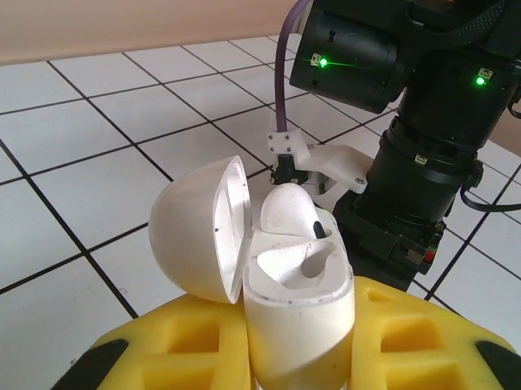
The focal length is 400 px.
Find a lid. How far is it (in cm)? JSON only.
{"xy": [201, 232], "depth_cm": 6.3}
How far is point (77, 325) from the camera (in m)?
0.244
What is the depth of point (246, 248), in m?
0.078
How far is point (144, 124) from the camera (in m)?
0.434
